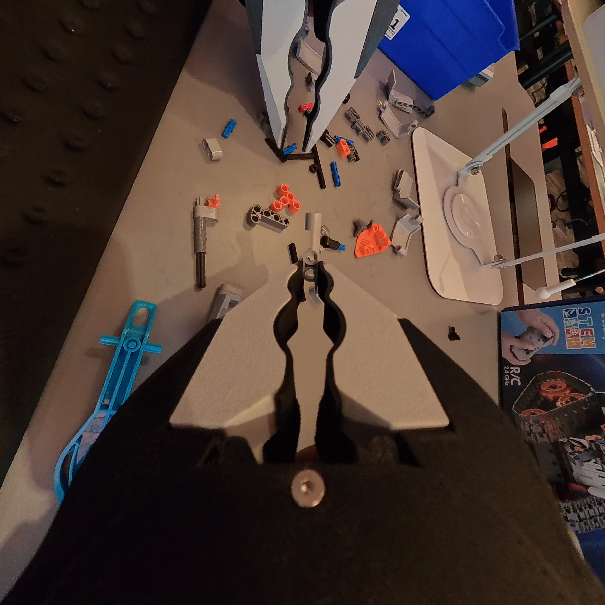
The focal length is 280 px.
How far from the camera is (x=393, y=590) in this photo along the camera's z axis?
0.040 meters

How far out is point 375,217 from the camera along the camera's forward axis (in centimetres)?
28.5

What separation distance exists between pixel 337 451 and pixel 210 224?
0.187 m

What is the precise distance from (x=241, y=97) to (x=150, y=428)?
0.252 m

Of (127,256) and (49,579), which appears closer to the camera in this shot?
(49,579)

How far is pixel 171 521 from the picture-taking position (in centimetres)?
4.7

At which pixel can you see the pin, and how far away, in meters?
(289, 149), 0.232 meters

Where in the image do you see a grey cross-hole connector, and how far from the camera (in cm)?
(309, 270), 13.8 cm

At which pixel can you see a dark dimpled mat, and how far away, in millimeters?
(45, 99), 140 millimeters

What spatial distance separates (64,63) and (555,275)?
720mm

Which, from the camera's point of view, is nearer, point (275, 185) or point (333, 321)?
point (333, 321)

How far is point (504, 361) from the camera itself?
0.355 m

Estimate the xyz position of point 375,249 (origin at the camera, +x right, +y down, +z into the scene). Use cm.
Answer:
(7.2, -5.3, 27.3)

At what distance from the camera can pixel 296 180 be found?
9.47 inches

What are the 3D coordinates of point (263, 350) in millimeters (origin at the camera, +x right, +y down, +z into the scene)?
(-11, 13, 83)

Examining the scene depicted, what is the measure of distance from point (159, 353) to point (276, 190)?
14.8 centimetres

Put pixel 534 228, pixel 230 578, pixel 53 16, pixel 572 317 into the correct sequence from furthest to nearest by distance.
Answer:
1. pixel 534 228
2. pixel 572 317
3. pixel 53 16
4. pixel 230 578

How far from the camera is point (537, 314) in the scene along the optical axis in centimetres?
34.1

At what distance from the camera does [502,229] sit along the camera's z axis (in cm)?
43.5

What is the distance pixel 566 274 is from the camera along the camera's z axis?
2077 mm

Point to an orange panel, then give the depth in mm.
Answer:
(371, 241), 275 mm
